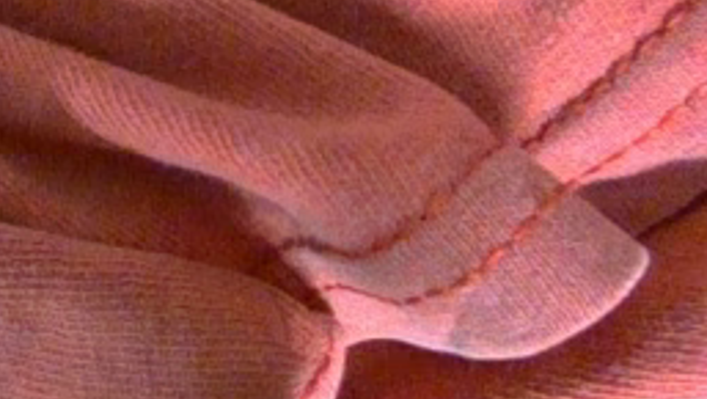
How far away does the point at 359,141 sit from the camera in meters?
0.088

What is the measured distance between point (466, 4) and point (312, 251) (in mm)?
29

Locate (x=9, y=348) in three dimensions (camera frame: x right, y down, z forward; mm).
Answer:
(-34, 15, 87)

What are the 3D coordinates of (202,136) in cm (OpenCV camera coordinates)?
(-1.5, -0.6, 8.6)

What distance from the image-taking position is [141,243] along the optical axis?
0.092 metres

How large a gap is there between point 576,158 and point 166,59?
42mm

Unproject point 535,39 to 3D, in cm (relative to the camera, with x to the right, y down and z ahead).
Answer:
(1.7, -1.6, 8.9)

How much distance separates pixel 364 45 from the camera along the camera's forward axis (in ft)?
0.294

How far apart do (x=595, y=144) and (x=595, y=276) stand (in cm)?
1.3

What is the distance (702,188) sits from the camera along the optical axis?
9.3 cm

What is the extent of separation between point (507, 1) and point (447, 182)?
1.8 cm

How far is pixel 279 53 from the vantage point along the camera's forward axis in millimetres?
86

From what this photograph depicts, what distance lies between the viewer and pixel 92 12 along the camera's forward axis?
8.4 cm

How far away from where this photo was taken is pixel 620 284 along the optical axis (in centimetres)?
8.9

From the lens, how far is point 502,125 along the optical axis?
0.301ft

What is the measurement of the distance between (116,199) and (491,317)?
3.9 centimetres

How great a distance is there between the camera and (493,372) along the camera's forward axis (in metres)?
0.097
